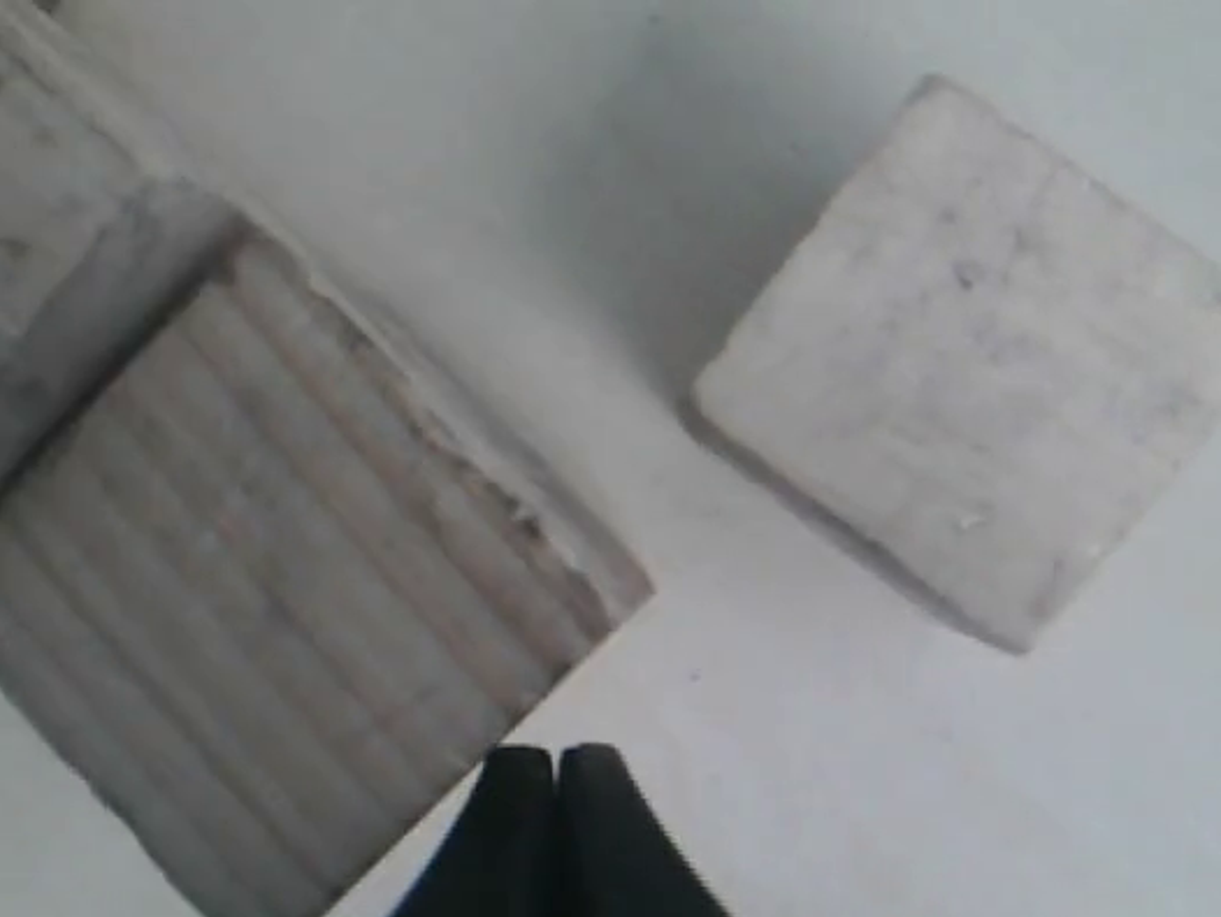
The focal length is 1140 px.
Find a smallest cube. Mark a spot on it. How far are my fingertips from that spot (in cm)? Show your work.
Where the fingertips would meet: pixel (544, 815), depth ~ 12.0 cm
Smallest cube: pixel (987, 386), depth ~ 10.7 cm
Ahead = object depth - fingertip depth = 10.7 - 12.0 = -1.3 cm
Right of the fingertips ~ 4.1 cm
Down from the fingertips ~ -4.4 cm
Straight-line distance = sqrt(ahead**2 + right**2 + down**2) = sqrt((-1.3)**2 + 4.1**2 + (-4.4)**2) = 6.2 cm
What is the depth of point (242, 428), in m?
0.109
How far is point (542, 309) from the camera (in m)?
0.154
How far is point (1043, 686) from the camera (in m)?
0.145
